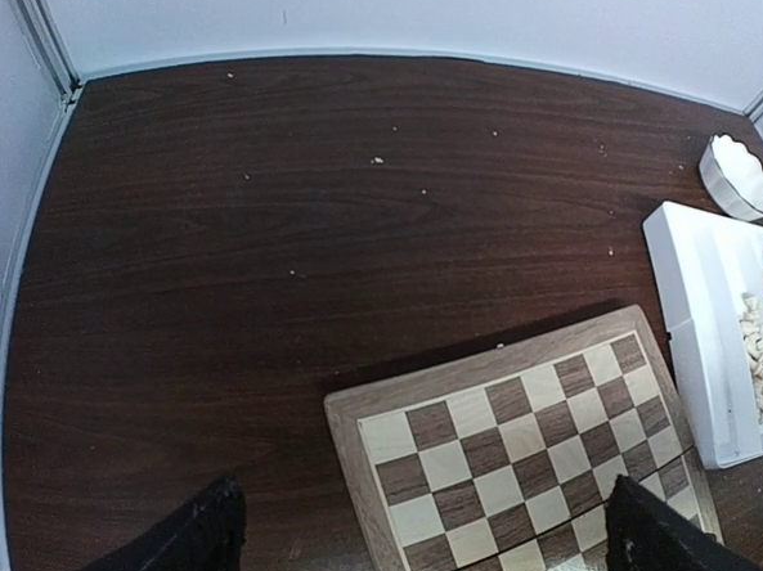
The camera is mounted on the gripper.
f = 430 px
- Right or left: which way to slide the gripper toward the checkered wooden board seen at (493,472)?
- right
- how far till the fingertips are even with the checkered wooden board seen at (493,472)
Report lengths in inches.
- 5.5 in
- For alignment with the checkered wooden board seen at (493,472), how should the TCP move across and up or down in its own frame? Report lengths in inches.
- right 1.8 in, down 6.0 in
